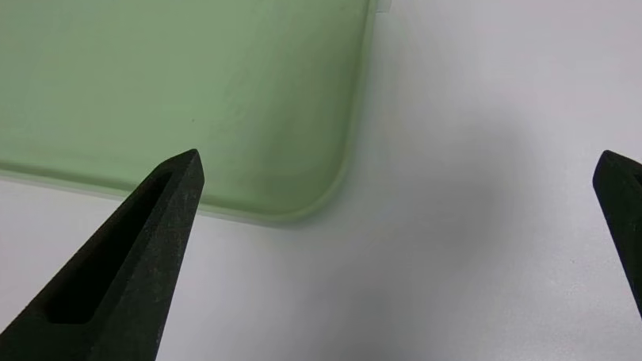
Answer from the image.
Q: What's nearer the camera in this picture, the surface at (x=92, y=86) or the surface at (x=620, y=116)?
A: the surface at (x=620, y=116)
